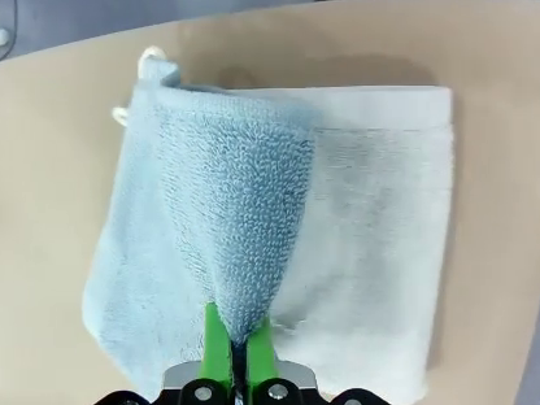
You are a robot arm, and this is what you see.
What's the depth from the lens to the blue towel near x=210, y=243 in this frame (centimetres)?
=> 13.0
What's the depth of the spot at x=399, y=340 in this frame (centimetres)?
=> 24.6
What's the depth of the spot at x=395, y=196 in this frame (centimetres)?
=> 23.3
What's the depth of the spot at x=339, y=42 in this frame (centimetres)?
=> 24.2
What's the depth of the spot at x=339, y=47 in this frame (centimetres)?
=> 24.2
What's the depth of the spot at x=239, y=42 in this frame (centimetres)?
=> 26.1
